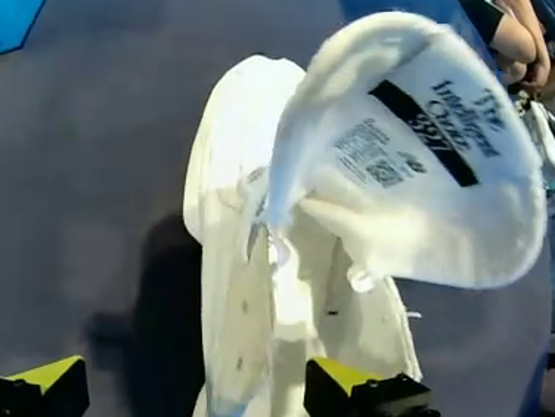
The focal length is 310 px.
<question>Work out whether the shoe at column 284, row 324 or pixel column 375, row 207 is the more distant one.</question>
<answer>the shoe at column 284, row 324</answer>
<question>how far the shoe at column 284, row 324 from pixel column 2, row 181
Measure in cm.</question>
<answer>22.4 cm</answer>
<question>In three-dimensional space, how far apart are pixel column 135, row 299 and pixel column 107, row 194? Measure in cm.</question>
<answer>7.2 cm</answer>
<question>What's the depth of pixel column 107, row 194 in this frame? Measure in cm.</question>
<answer>18.4 cm</answer>
<question>How far does the camera sit from pixel column 2, row 181? Measure in cm.</question>
<answer>16.4 cm</answer>
